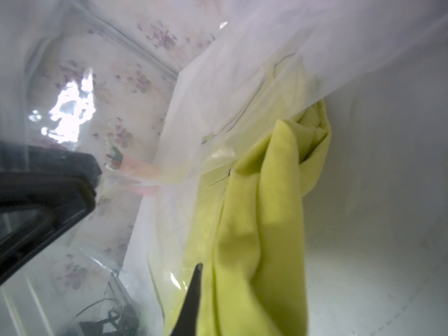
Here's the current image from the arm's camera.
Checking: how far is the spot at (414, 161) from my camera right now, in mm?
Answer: 166 mm
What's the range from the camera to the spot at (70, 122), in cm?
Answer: 56.3 cm
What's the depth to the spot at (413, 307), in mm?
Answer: 143 mm
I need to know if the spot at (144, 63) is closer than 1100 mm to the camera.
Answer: yes
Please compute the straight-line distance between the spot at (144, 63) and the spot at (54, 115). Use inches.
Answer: 14.1 in
